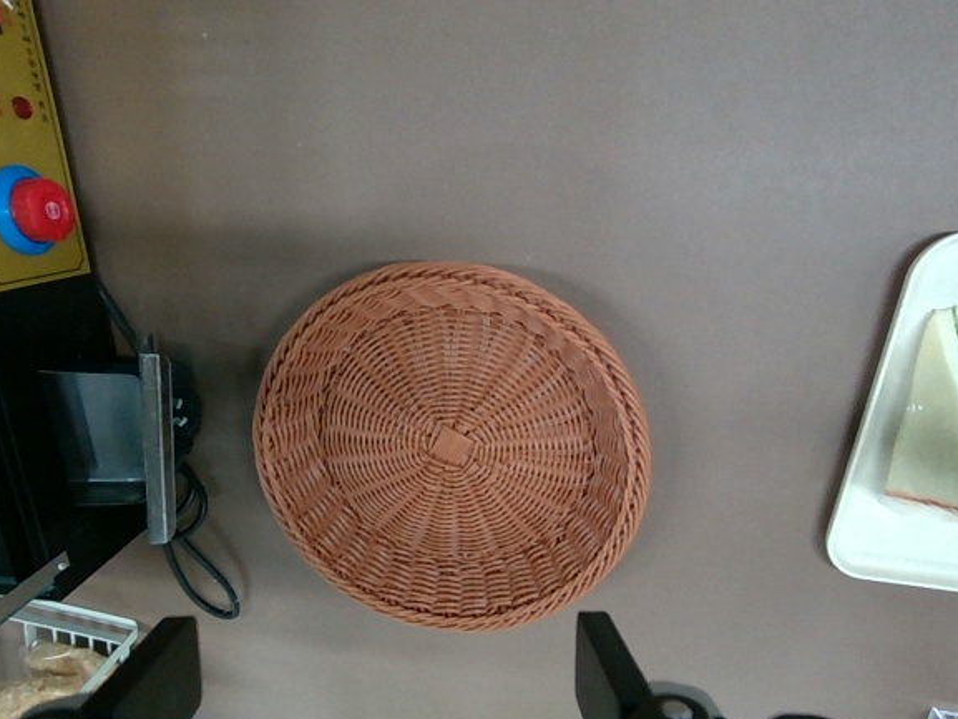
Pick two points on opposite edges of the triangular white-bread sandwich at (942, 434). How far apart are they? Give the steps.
Real span: about 13.1 cm
Edge pixels: (942, 309), (942, 505)
Span in the image = 505 - 309 = 196 px
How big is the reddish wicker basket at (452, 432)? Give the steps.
Real span: about 28.6 cm
Edge pixels: (256, 446), (648, 446)
Span in the image = 648 - 256 = 392 px
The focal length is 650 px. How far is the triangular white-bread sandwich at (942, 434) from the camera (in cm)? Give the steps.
Depth = focal length * real span / span in the image = 650 * 13.1 / 196 = 43.4 cm
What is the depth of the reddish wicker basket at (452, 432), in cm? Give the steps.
Depth = focal length * real span / span in the image = 650 * 28.6 / 392 = 47.4 cm
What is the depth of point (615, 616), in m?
0.56
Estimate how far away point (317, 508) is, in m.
0.52
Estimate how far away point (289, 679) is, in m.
0.64
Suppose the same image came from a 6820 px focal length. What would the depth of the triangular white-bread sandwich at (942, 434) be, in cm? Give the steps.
Depth = focal length * real span / span in the image = 6820 * 13.1 / 196 = 455.8 cm
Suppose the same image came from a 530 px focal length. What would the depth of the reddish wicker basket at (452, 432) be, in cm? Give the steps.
Depth = focal length * real span / span in the image = 530 * 28.6 / 392 = 38.7 cm
